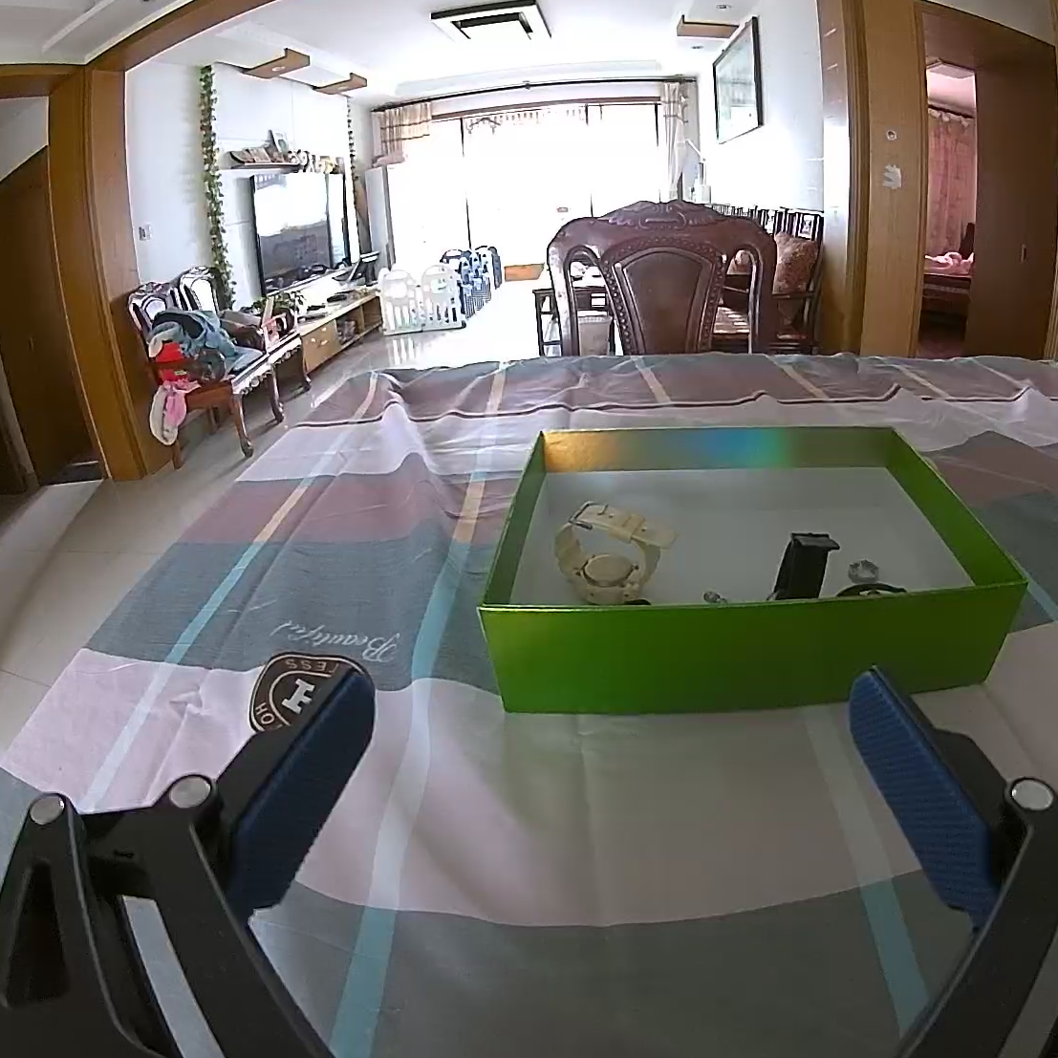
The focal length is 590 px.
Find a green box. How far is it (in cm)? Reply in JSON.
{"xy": [765, 654], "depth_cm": 26.2}
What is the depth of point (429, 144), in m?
4.835
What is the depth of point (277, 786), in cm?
7.1
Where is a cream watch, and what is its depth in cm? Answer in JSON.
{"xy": [600, 575], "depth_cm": 35.8}
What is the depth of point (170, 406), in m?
2.329
